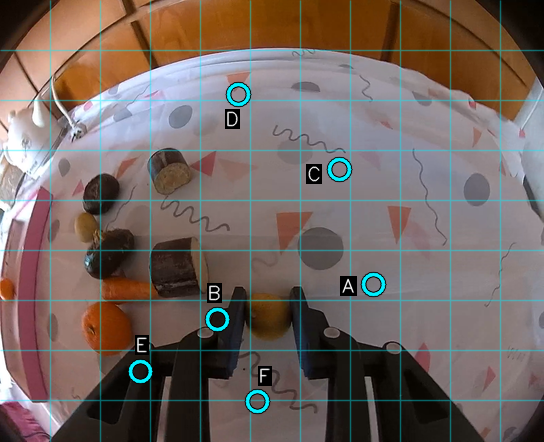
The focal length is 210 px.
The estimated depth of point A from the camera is 120 mm.
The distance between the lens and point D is 180 mm.
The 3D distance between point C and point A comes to 92 mm.
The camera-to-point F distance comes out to 98 mm.
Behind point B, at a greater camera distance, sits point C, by 67 mm.
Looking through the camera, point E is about 52 mm away.
